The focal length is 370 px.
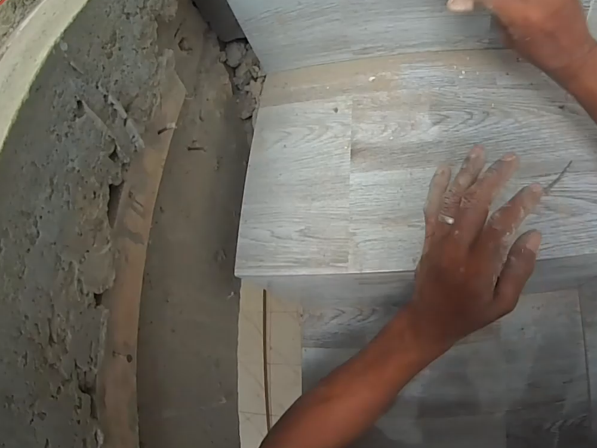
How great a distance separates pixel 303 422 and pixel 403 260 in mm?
180

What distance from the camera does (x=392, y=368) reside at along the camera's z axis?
0.926 feet

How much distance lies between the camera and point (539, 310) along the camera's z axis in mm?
412

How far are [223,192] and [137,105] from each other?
0.686 ft

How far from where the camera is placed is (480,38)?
1.135 feet

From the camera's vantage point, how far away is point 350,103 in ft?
1.28

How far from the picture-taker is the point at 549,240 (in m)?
0.27

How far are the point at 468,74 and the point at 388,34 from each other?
10.4 centimetres

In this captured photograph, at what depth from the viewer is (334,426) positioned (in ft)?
0.97

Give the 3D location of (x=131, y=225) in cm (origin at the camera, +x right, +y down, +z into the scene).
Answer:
(-12.8, 0.3, 25.7)

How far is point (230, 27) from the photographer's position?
1.351 ft

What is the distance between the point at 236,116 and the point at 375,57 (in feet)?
0.65

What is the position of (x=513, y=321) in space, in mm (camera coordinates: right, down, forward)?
(283, 140, 423)

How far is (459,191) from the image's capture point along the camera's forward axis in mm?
242

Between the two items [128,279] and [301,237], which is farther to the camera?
[301,237]

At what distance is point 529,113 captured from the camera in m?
0.31

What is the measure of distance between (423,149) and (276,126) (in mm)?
171

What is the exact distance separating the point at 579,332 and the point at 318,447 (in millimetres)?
379

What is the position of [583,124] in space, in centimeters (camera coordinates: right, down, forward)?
(29.1, -10.3, 28.7)
